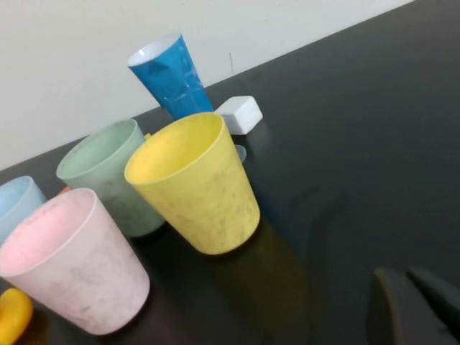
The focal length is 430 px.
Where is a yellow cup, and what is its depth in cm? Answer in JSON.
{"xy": [187, 172], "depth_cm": 26.5}
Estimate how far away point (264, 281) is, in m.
0.27
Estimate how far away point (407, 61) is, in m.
0.39
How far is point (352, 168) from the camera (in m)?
0.31
